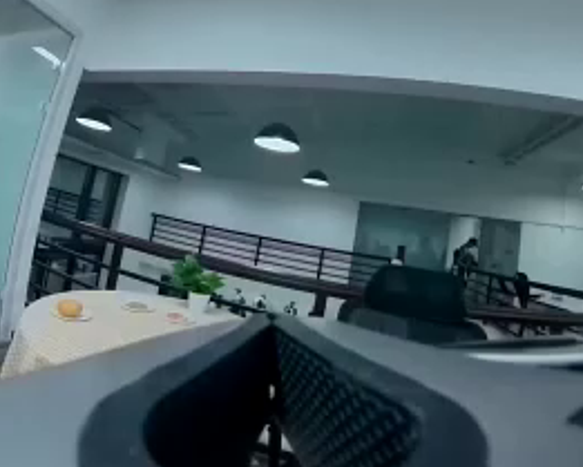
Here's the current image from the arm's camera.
**Question:** Could you figure out which of pixel (168, 211) and pixel (311, 94) is farther away? Reply in plain English.
**Answer:** Farther: pixel (168, 211)

**Question:** Estimate the camera's range to pixel (141, 244). Reply in plain English.
**Answer:** The camera is 2.09 metres from pixel (141, 244).

**Question:** Find the depth of pixel (412, 246). Reply in plain English.
**Answer:** That's 7.68 metres.

**Question:** At what distance from the camera does pixel (132, 307) appear? Reply in plain English.
**Answer:** About 1.46 metres.

**Question:** Find the depth of pixel (369, 166). Reply in plain English.
**Answer:** Looks like 7.39 metres.

**Question:** Could you estimate how far pixel (577, 148) is from the camera? Reply in plain English.
**Answer:** The depth is 5.11 metres.

**Question:** So how far is pixel (168, 211) from pixel (141, 244)? Reply in plain English.
**Answer:** The distance is about 6.86 metres.

